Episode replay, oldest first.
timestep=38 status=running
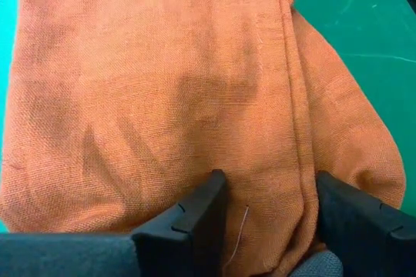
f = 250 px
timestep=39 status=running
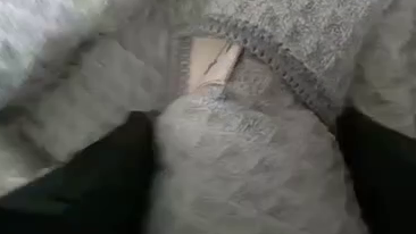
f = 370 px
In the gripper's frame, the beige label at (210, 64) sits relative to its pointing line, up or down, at 0.024 m up.
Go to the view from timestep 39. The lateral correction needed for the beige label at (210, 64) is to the left.
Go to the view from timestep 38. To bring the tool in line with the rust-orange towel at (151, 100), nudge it left.
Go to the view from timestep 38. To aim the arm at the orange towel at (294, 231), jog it 0.010 m right and 0.014 m down.
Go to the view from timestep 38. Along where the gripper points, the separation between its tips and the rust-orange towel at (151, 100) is 0.007 m.
